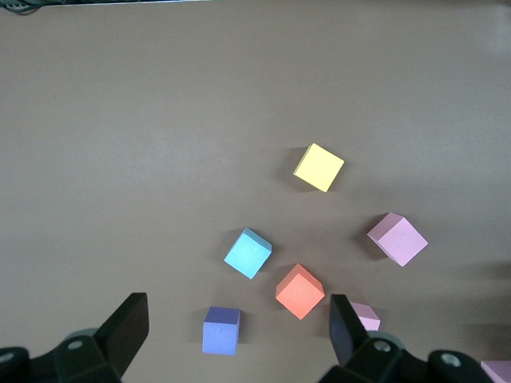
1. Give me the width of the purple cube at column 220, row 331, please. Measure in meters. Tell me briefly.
Somewhere near 0.063 m.
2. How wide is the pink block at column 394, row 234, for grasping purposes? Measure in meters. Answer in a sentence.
I'd estimate 0.079 m.
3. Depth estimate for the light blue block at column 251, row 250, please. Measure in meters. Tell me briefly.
About 0.537 m from the camera.
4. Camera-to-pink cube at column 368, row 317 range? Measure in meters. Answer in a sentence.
Its depth is about 0.542 m.
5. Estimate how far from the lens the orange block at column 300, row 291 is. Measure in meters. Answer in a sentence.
It's roughly 0.537 m from the lens.
